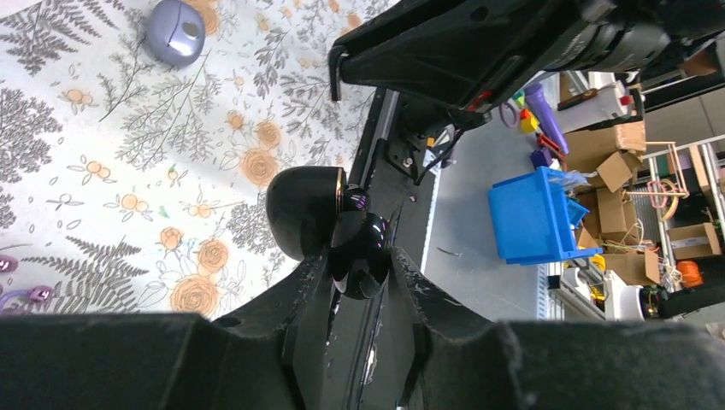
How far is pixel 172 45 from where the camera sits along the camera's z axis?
333 millimetres

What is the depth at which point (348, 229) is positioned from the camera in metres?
0.125

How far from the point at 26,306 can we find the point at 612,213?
378.9 centimetres

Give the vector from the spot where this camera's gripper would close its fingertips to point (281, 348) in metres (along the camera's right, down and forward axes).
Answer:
(-0.011, 0.003, -0.092)

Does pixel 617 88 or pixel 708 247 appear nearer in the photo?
pixel 617 88

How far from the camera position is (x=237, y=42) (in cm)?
40.7

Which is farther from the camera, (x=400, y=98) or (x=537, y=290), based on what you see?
(x=537, y=290)

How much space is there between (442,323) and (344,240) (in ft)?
0.185

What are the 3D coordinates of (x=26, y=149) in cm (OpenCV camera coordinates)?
(-24.9, -4.4, 26.9)

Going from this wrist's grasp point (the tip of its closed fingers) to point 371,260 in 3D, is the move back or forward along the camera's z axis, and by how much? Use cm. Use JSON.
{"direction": "back", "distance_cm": 2.4}

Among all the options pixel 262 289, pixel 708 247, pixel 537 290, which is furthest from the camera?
pixel 708 247

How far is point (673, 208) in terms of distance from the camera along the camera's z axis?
3.370 metres

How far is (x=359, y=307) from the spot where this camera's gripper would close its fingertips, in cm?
30.3

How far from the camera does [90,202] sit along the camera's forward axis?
0.287 m

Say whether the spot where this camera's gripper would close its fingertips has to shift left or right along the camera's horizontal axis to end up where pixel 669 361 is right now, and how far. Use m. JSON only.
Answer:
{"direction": "right", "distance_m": 0.029}

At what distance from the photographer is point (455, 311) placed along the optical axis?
8.3 centimetres

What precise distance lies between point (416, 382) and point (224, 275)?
311mm

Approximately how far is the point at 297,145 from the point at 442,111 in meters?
0.219

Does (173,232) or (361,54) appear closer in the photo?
(361,54)

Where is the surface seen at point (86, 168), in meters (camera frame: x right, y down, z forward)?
(-0.221, -0.032, 0.290)

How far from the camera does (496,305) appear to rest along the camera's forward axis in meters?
0.625

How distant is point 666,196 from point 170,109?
4268mm

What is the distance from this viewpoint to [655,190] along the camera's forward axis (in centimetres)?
348.5

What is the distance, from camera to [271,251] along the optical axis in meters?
0.379

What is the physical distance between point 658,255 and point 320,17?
12.612 ft

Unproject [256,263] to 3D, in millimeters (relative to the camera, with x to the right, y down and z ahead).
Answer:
(-107, 54, 366)

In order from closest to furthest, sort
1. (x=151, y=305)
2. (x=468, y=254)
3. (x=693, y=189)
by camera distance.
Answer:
1. (x=151, y=305)
2. (x=468, y=254)
3. (x=693, y=189)
